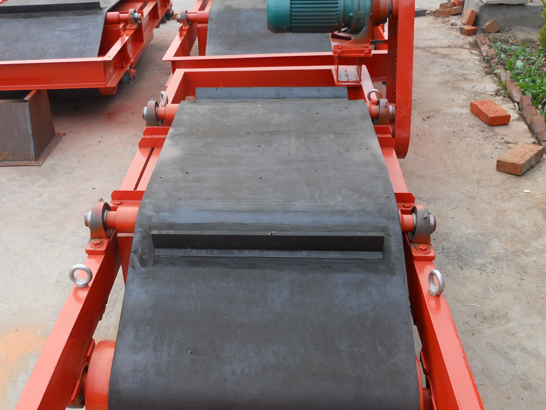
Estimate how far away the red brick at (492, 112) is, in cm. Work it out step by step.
Opposite edges: (474, 100), (506, 124)
True size ≈ 22.1 cm
Apparent size = √((506 - 474)² + (124 - 100)²) = 40 px
Focal length ≈ 630 px
Depth = focal length · true size / apparent size = 630 · 22.1 / 40 = 348.1 cm
